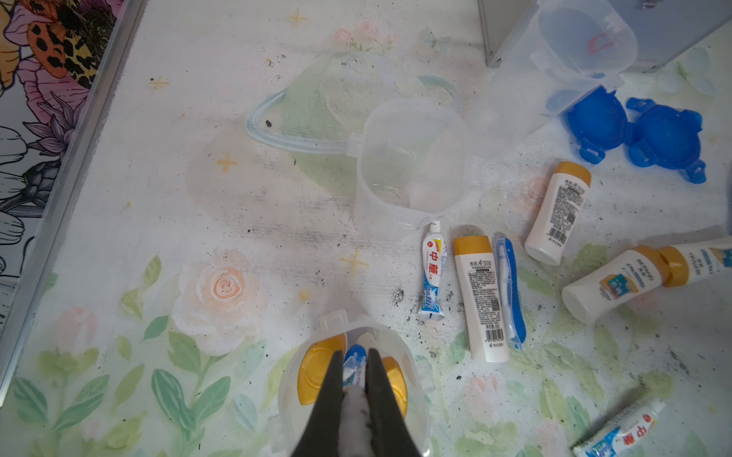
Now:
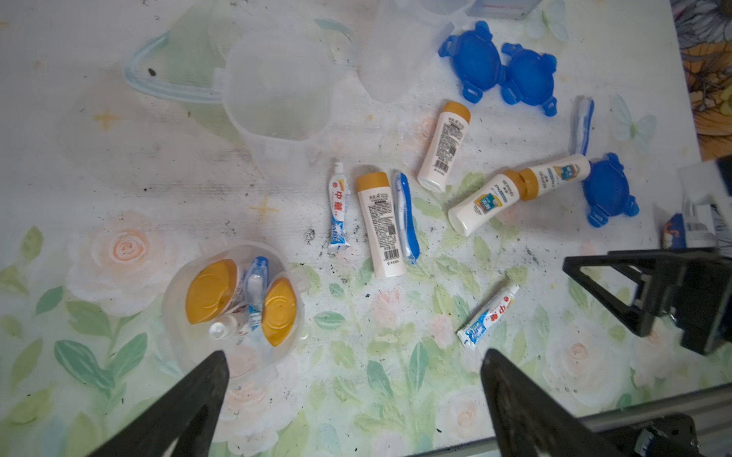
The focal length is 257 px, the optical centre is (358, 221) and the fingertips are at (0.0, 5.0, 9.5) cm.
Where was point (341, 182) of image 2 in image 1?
[437, 242]
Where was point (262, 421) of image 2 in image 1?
out of view
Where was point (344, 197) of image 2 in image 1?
[440, 259]
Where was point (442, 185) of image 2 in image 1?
[557, 257]
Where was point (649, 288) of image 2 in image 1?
out of view
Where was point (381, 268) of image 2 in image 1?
[481, 349]
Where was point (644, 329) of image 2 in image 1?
out of view
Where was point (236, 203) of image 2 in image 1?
[327, 252]
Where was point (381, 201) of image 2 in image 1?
[484, 269]
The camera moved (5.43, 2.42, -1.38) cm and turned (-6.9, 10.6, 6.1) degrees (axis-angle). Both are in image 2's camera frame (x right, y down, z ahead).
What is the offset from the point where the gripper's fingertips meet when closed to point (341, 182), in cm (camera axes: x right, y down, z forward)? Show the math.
Match in image 1: (437, 242)
Lens distortion: small
With the camera's turn undone = (437, 242) rotated by (6.9, -10.6, -6.1) degrees = (387, 205)
Shift in x = 387 - 341 = 46 px
Pixels from centre = 387 - 358 = 29 px
Depth = (focal length * move right - pixels from centre * move ahead) / shift = (257 * 5.43 - 29 * (-1.38)) / 46 = (1395.51 - (-40.02)) / 46 = 1435.53 / 46 = 31.2 cm
Right of the camera: about -2.0 cm
Down from the camera: about -4.4 cm
Offset = (right, down, depth) - fingertips = (-2.0, -4.4, 31.2) - (0.0, 5.0, 9.5) = (-2.0, -9.4, 21.7) cm
Would closing now pinch that exact spot? no
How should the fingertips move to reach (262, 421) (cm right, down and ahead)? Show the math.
Match in image 1: out of view, so can't triangulate
Estimated depth: about 26.8 cm
Right of the camera: about -9.9 cm
Down from the camera: about 19.6 cm
Offset = (right, down, depth) - fingertips = (-9.9, 19.6, 26.8) - (0.0, 5.0, 9.5) = (-9.9, 14.6, 17.3) cm
Would closing now pinch that exact spot? no
